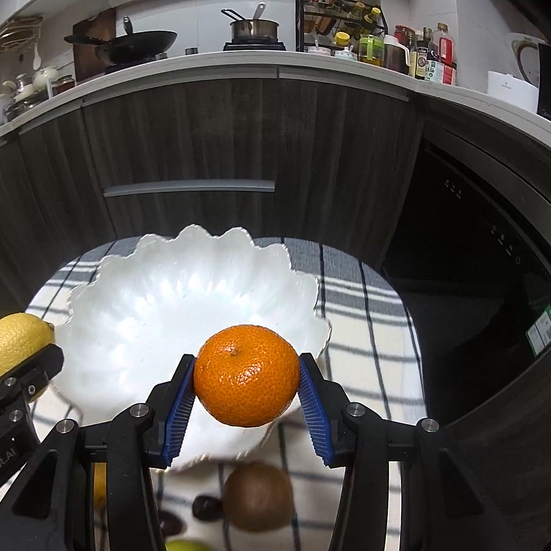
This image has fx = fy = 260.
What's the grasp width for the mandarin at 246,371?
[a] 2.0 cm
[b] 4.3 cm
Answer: [b] 4.3 cm
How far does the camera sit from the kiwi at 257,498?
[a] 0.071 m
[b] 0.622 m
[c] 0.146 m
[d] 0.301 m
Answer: [c] 0.146 m
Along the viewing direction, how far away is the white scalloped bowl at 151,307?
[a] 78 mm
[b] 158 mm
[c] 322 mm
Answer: [c] 322 mm
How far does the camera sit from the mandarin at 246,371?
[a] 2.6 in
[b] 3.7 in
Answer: [b] 3.7 in
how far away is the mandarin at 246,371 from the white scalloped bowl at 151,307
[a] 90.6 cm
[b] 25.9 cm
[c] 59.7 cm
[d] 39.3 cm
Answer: [b] 25.9 cm
